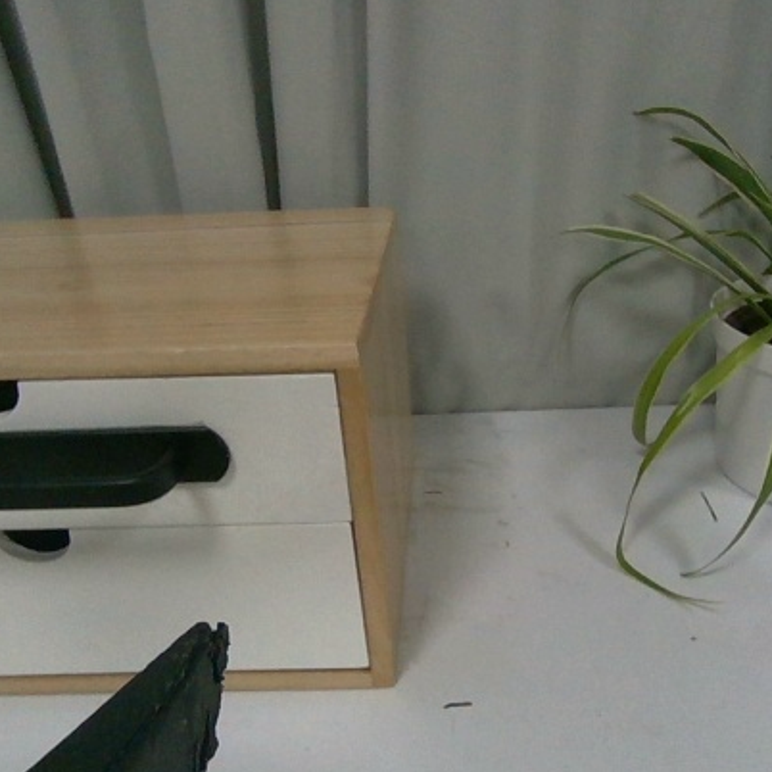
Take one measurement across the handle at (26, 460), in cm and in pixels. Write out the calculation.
Physical span ≈ 3.5 cm
Edge pixels: (26, 433), (28, 508)
Span in pixels = √((28 − 26)² + (508 − 433)²) = 75 px
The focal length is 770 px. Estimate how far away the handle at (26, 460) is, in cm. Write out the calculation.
Depth = focal length × physical span / span in pixels = 770 × 3.5 / 75 = 35.9 cm
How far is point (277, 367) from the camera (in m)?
0.33
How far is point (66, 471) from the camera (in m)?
0.34
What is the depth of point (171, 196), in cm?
59.2
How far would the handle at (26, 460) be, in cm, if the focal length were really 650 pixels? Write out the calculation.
Depth = focal length × physical span / span in pixels = 650 × 3.5 / 75 = 30.3 cm
